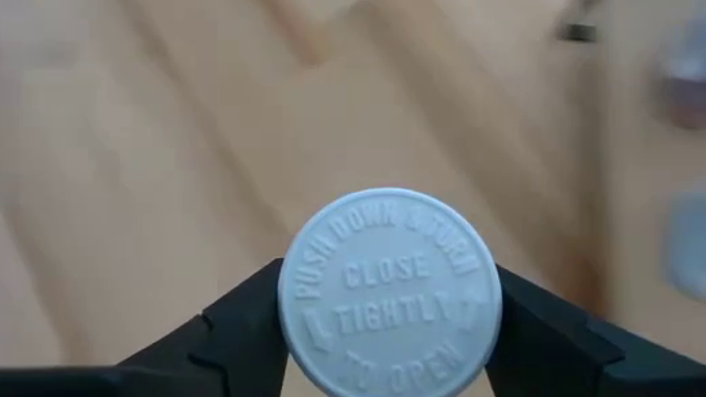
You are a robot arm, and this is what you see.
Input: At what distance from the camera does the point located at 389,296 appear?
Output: 8.7 centimetres
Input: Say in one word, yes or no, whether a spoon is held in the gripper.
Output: No
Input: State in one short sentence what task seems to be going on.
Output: The gripper is holding a child-resistant cap, perhaps to move or turn it.
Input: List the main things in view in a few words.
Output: White round cap, black gripper fingers, wooden surface, blurry objects at right
